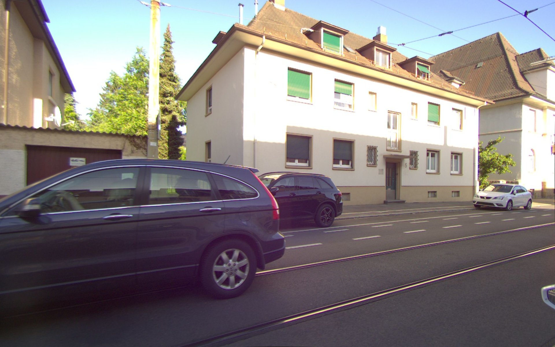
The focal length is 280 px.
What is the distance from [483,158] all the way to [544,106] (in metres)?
9.79

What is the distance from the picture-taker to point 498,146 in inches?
1023

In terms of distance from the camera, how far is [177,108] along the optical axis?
24.2m

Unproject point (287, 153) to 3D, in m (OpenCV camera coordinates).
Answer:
(0.34, -0.96, 12.77)

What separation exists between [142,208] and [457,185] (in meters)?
21.8

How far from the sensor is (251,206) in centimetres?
375

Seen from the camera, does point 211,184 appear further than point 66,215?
Yes

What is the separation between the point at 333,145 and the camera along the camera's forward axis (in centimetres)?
1425

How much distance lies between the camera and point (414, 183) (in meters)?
17.3

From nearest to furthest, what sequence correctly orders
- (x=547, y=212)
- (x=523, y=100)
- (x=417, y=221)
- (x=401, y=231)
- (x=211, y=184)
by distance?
(x=211, y=184), (x=401, y=231), (x=417, y=221), (x=547, y=212), (x=523, y=100)

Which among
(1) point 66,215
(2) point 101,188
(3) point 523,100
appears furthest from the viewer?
(3) point 523,100

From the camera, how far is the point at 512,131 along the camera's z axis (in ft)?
82.1

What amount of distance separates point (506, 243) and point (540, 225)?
4.04 m

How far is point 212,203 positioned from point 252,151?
8431mm

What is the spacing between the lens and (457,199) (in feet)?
64.4

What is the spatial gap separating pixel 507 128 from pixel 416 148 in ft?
47.7

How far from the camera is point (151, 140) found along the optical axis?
31.0ft

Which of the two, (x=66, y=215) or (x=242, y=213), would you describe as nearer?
(x=66, y=215)

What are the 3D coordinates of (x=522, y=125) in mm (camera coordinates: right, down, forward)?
(21400, -4249, 25070)

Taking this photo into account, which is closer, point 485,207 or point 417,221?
point 417,221

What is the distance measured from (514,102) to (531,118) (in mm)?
3082

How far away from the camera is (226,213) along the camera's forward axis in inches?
140

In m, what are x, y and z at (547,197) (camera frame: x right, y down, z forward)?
(22.56, 1.82, 23.96)
